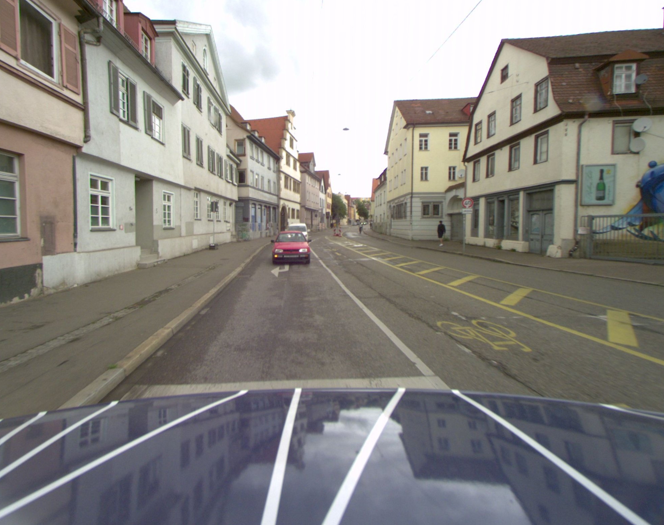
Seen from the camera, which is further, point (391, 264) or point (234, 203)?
point (234, 203)

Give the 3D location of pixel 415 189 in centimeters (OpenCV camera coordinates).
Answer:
(759, -694, 2944)

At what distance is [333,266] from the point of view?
14.0 meters

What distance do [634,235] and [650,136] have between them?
4.46 meters

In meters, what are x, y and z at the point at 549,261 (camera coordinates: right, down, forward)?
(10.28, -0.14, 16.05)

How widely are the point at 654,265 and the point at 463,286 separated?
9.19 metres

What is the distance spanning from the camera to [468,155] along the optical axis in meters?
24.6

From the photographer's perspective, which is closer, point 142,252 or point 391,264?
point 142,252

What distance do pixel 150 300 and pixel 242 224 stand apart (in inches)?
818

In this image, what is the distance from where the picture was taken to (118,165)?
8821mm

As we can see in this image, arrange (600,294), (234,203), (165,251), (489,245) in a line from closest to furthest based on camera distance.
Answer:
(600,294) → (165,251) → (489,245) → (234,203)

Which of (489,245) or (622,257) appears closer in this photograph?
(622,257)

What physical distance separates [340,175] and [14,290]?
120 feet

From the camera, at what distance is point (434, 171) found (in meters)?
29.2

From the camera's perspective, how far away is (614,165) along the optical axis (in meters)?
15.2

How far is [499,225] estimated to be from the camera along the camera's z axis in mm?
21042

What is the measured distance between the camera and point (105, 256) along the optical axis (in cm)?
852

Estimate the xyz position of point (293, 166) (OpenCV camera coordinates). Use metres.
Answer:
(-5.66, -13.44, 41.46)

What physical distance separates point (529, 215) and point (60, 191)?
20.9m

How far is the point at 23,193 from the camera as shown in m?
5.72

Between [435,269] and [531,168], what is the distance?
9.40 meters

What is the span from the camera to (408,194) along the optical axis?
98.4ft

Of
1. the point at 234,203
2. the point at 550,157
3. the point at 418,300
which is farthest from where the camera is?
the point at 234,203
